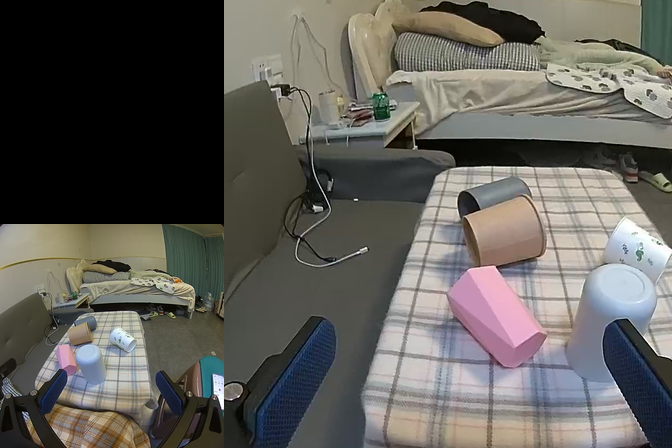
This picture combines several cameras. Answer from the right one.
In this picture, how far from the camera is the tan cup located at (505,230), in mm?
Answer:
about 411 millimeters
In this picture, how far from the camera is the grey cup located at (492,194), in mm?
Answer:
about 490 millimeters
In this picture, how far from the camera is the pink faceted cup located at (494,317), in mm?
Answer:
about 307 millimeters
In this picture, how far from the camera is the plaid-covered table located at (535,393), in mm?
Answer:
about 287 millimeters
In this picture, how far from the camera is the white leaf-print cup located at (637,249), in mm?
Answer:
about 384 millimeters
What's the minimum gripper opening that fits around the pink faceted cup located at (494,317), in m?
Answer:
about 0.061 meters
